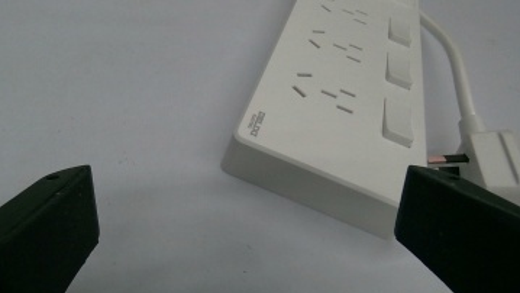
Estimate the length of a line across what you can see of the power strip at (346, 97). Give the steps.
Actual span ≈ 8.3 cm
Edge pixels: (268, 64), (423, 129)
Span in pixels = √((423 - 268)² + (129 - 64)²) = 168 px
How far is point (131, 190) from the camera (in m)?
0.135
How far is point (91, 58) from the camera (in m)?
0.172
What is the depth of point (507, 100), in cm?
22.8
